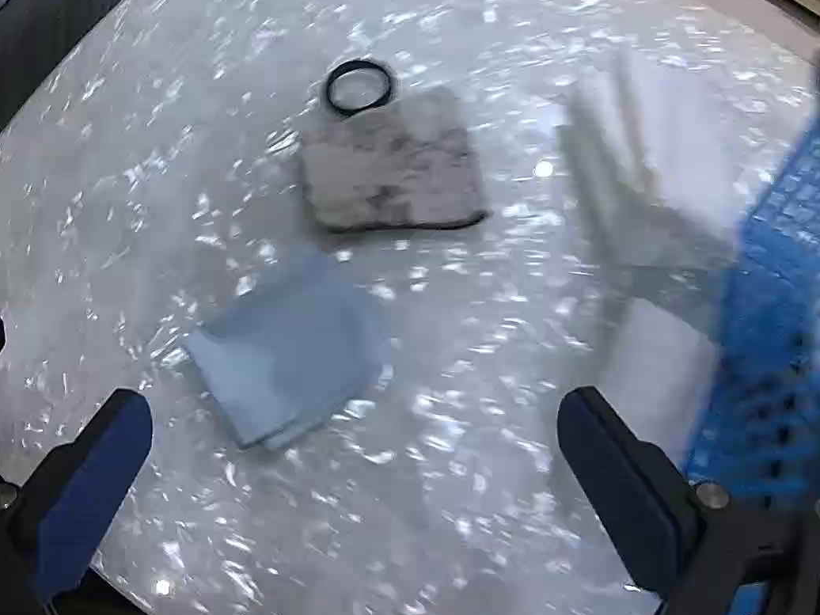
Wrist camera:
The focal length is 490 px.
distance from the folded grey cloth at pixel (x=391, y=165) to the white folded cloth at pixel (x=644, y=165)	5.1 inches.
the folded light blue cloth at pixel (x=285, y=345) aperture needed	3.6 inches.
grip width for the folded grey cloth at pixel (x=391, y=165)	3.6 inches.
